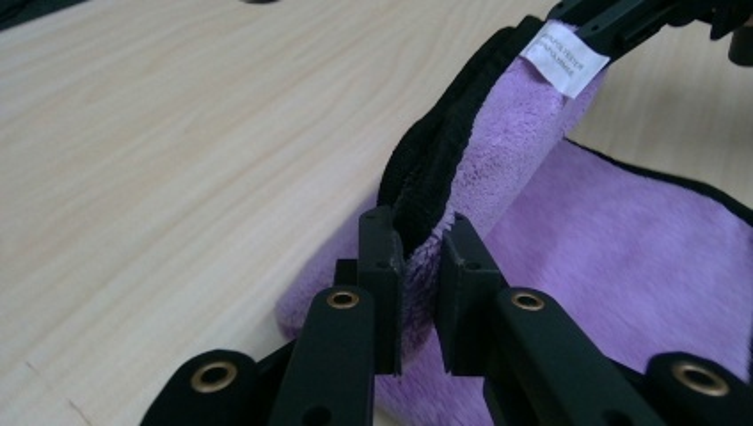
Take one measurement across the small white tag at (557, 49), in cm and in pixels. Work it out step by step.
Physical span ≈ 3.0 cm
Edge pixels: (539, 33), (590, 80)
Apparent span = √((590 - 539)² + (80 - 33)²) = 69 px
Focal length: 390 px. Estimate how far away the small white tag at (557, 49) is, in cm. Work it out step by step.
Distance from the camera = focal length · physical span / apparent span = 390 · 3.0 / 69 = 17.0 cm
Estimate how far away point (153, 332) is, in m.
0.16
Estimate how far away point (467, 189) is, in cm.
11.1
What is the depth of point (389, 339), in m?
0.08
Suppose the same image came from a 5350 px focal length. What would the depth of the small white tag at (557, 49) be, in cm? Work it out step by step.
Distance from the camera = focal length · physical span / apparent span = 5350 · 3.0 / 69 = 232.6 cm
